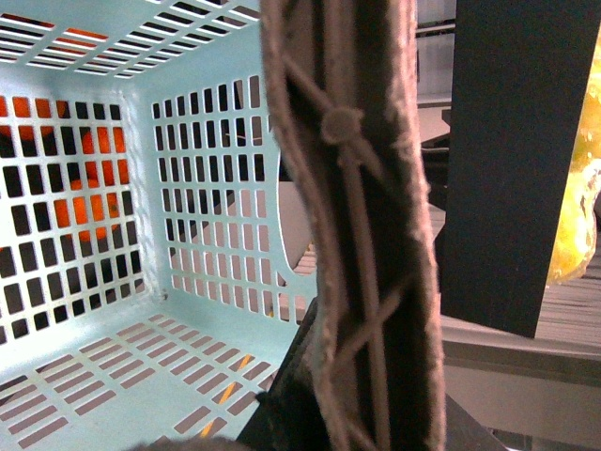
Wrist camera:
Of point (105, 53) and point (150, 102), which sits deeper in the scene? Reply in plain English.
Point (150, 102) is the more distant one.
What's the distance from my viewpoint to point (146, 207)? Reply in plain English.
Roughly 34.2 cm from the viewpoint.
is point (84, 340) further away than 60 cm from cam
no
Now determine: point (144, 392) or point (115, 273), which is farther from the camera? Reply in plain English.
Point (115, 273), it's more distant.
